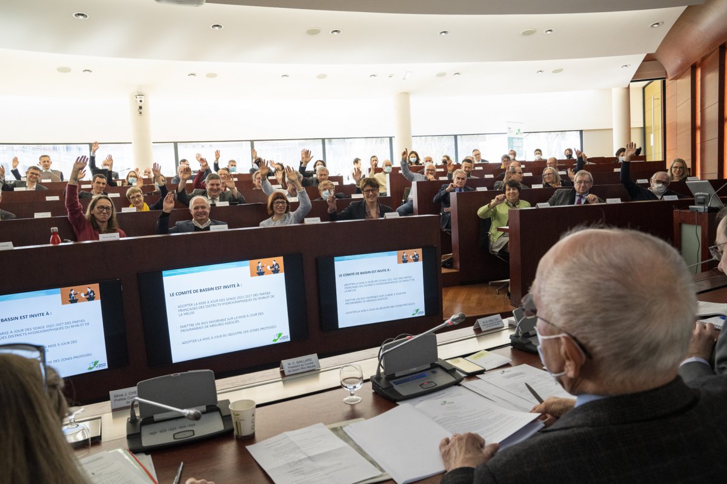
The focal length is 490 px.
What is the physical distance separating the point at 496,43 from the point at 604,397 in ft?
28.5

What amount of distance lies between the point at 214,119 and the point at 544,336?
13.3 metres

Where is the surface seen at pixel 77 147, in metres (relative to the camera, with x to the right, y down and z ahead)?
(-7.17, -2.36, 12.36)

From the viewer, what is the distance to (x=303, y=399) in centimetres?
160

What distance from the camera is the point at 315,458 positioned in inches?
48.2

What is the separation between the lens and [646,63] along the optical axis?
11938 mm

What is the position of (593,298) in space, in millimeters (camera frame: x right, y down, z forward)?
(388, 96, 833)

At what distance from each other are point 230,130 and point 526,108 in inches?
337

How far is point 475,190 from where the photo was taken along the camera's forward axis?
5.82 m

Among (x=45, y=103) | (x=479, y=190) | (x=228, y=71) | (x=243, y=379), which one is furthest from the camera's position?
(x=45, y=103)

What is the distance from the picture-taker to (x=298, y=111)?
44.7 ft

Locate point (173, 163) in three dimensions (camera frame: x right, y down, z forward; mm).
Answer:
(-5043, -2083, 13094)

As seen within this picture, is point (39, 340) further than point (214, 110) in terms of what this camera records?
No

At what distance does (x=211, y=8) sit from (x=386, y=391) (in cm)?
636

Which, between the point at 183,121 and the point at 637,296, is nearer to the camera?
the point at 637,296

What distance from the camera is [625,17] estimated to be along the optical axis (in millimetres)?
7840

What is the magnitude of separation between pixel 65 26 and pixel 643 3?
782 cm

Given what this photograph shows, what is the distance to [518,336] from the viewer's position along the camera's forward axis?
1.97 metres

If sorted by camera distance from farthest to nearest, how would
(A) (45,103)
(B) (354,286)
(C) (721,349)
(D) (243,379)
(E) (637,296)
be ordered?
(A) (45,103) → (B) (354,286) → (D) (243,379) → (C) (721,349) → (E) (637,296)

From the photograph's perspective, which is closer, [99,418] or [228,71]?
[99,418]

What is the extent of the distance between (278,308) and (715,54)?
9837 mm

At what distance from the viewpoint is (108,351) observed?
6.97 feet

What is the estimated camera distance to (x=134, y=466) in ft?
3.87
